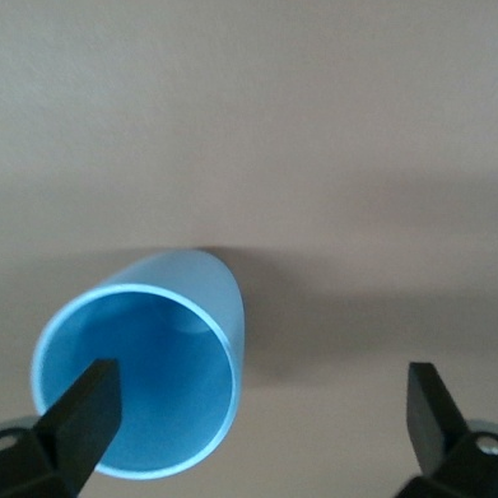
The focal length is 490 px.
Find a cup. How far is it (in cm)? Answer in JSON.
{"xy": [166, 316], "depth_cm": 28.2}
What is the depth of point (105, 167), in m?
0.27
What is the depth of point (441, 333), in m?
0.29
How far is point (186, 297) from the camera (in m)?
0.18
